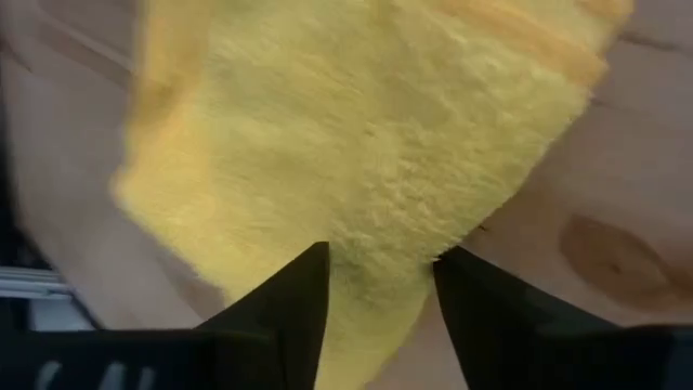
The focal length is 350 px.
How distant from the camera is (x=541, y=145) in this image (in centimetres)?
8.6

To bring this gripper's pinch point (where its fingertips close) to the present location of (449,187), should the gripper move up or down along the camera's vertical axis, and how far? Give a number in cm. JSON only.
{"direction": "up", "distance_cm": 2.1}

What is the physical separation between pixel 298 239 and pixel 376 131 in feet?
0.163

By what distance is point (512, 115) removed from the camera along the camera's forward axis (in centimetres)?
8.5

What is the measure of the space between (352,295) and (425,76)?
7.2cm

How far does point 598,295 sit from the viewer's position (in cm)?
8.8

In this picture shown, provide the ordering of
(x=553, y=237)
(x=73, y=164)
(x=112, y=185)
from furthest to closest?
1. (x=73, y=164)
2. (x=112, y=185)
3. (x=553, y=237)

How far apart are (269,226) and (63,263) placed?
0.980 ft

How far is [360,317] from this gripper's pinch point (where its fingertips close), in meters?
0.027

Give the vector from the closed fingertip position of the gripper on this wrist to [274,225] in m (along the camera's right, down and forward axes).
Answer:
(-0.040, -0.007, 0.022)

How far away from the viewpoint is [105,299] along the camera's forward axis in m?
0.275

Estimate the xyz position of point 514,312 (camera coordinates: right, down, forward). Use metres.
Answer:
(0.030, 0.021, 0.063)

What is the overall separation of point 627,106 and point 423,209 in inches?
2.05

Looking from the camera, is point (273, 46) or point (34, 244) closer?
point (273, 46)

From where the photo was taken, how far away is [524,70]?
0.266 ft

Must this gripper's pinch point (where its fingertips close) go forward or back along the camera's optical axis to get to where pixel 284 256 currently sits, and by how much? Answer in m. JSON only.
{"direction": "forward", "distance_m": 0.022}

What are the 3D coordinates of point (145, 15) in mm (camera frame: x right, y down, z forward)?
(-95, -83, 160)

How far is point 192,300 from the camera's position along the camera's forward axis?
0.199 m

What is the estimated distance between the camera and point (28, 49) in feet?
0.816

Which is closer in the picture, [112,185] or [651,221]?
[651,221]

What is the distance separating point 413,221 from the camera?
0.101 m

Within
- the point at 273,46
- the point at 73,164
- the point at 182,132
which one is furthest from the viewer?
the point at 73,164

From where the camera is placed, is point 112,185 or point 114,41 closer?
point 114,41

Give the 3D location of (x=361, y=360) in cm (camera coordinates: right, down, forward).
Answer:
(0.3, 6.1, 13.0)

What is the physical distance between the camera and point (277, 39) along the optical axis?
0.369 ft

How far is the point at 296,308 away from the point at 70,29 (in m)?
0.246

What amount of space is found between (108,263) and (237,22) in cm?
22.4
